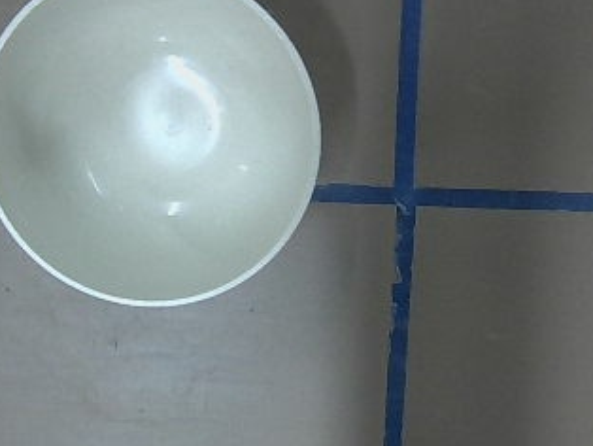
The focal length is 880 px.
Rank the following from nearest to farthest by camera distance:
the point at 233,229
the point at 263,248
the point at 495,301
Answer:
the point at 263,248, the point at 233,229, the point at 495,301

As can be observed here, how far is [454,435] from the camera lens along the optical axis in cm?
48.1

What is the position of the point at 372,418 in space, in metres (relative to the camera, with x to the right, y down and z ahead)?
(0.042, 0.107, 0.480)

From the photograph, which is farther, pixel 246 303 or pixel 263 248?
pixel 246 303

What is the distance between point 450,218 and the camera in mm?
459

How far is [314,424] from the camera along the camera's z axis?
48.1 centimetres

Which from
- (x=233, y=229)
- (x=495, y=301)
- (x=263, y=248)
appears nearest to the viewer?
(x=263, y=248)

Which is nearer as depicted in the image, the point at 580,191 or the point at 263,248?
the point at 263,248

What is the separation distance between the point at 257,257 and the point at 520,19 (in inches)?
7.08

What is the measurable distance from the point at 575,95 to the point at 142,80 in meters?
0.219

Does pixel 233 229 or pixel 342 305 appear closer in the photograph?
pixel 233 229

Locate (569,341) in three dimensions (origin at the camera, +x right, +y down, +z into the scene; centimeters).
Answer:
(14.6, 6.3, 47.0)

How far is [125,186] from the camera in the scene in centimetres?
45.4

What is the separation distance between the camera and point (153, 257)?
17.14 inches

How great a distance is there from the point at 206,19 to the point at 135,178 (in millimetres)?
95

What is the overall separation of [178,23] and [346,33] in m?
0.085

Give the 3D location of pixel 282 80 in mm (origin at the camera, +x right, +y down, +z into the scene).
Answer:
(-6, -65, 401)

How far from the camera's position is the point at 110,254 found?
1.404ft

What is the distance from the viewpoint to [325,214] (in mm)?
461

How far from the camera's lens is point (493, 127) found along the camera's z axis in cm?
44.9

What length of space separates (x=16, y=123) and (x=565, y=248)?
0.283 metres

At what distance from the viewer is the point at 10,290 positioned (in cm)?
46.9

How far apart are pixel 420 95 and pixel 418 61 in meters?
0.017
